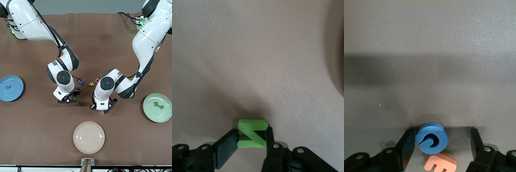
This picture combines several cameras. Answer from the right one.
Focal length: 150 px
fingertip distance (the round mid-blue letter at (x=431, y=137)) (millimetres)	19
